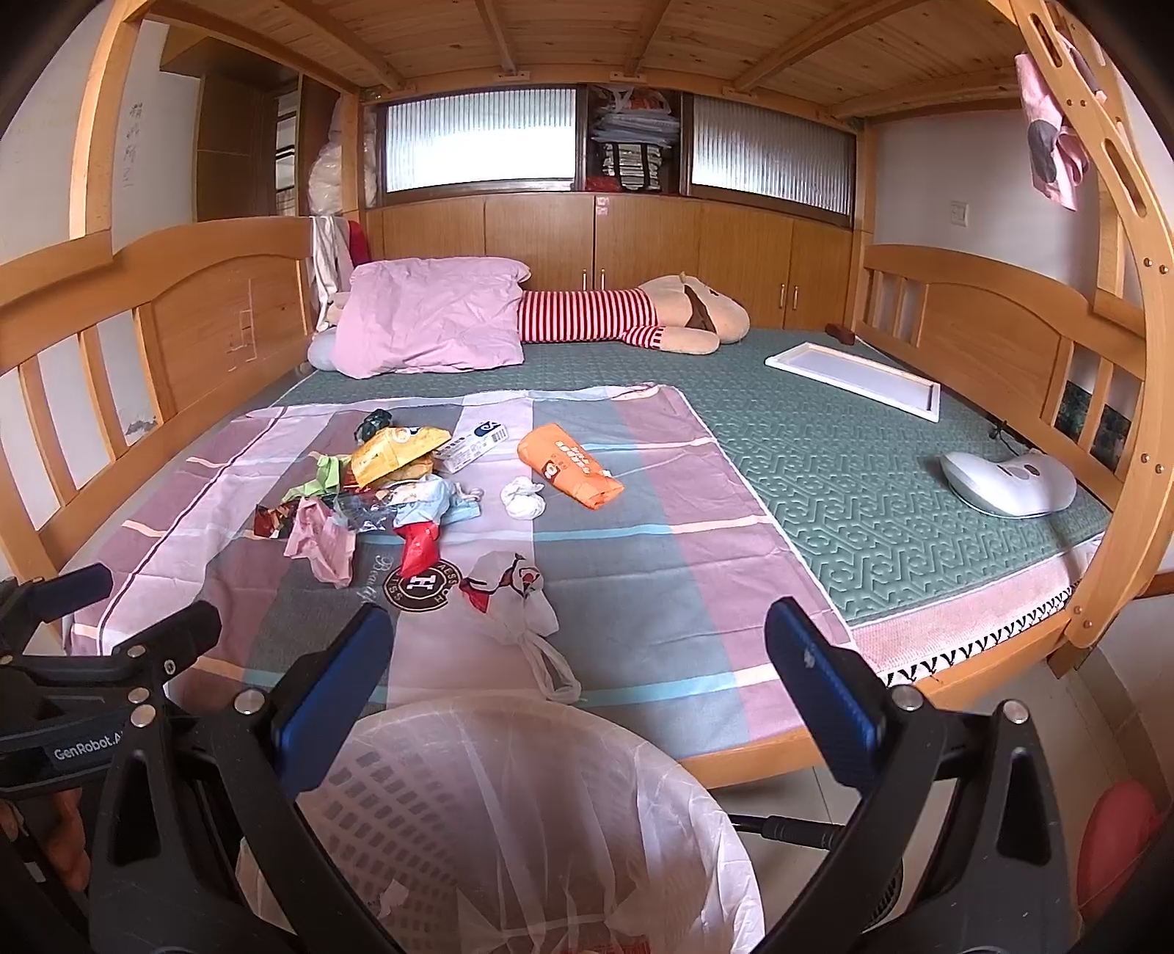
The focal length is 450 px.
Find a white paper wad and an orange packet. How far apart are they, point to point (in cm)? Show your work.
White paper wad: at (522, 499), depth ≈ 51.7 cm
Orange packet: at (568, 466), depth ≈ 57.2 cm
Offset across the image ≈ 6.4 cm
Depth offset = 57.2 - 51.7 = 5.5 cm
Straight-line distance = √(offset across the image² + depth offset²) = √(6.4² + 5.5²) = 8.4 cm
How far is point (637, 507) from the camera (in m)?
0.553
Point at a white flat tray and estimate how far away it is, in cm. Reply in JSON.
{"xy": [855, 378], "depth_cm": 107.0}
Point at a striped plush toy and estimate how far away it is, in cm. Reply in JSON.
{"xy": [632, 312], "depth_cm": 124.2}
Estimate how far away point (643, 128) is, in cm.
141.3
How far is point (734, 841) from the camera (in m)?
0.153
